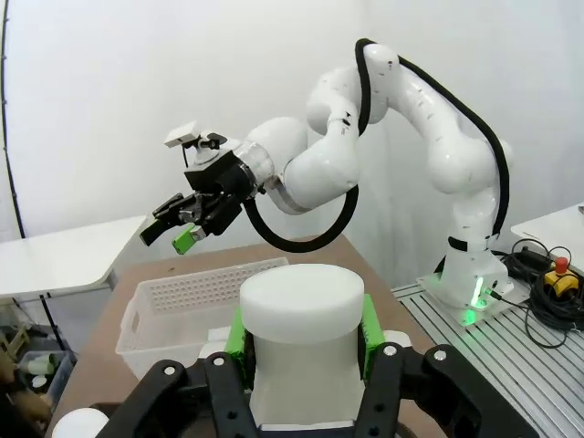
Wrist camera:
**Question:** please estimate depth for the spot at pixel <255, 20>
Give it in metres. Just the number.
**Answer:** 1.18

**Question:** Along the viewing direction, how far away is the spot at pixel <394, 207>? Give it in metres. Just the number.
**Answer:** 1.57

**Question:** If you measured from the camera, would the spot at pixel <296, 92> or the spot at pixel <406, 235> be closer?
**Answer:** spot at pixel <296, 92>

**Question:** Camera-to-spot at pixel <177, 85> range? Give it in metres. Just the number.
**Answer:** 1.22

